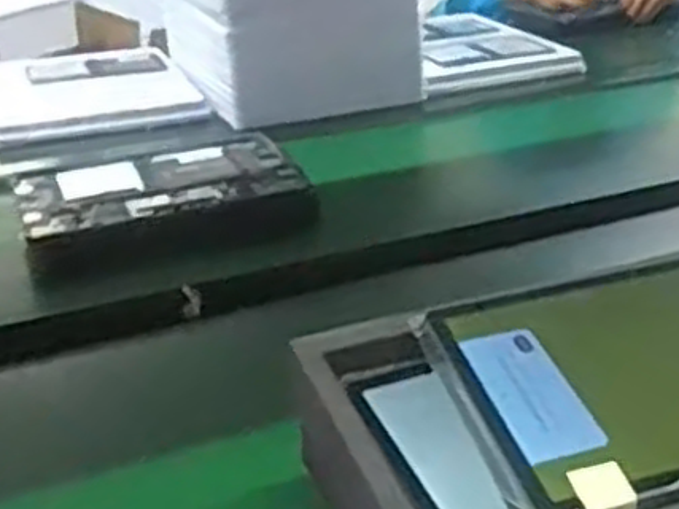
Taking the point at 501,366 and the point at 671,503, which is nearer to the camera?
the point at 671,503

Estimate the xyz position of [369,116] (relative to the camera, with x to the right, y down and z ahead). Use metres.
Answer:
(0.036, -0.162, 1.222)

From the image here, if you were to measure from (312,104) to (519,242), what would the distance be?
353 mm

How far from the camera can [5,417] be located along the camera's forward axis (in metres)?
0.801

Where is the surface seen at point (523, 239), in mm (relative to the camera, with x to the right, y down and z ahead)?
(173, -14, 966)

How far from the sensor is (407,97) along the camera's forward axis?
1.226 metres

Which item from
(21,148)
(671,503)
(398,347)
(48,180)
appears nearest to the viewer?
(671,503)

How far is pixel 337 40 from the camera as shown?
1179mm

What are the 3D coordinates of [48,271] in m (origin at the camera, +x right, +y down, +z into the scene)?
(-0.250, 0.013, 0.946)

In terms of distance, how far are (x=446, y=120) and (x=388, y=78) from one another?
0.313 ft

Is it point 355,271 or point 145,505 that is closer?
point 145,505

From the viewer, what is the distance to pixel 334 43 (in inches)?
46.43

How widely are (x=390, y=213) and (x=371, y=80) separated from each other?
22.5cm

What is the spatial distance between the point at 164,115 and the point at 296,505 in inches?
27.53

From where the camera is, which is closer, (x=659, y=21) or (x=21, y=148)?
(x=21, y=148)

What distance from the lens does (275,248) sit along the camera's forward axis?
1015 millimetres

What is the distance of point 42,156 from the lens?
1.174m

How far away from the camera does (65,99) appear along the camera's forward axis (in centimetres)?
136.6

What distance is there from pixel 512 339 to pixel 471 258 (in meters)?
0.418

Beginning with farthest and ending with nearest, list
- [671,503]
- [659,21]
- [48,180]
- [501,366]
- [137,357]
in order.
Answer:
[659,21] > [48,180] > [137,357] > [501,366] > [671,503]

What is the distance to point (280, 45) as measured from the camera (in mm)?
1166

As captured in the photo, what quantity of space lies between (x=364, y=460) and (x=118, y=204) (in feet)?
1.716

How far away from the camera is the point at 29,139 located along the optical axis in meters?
1.172
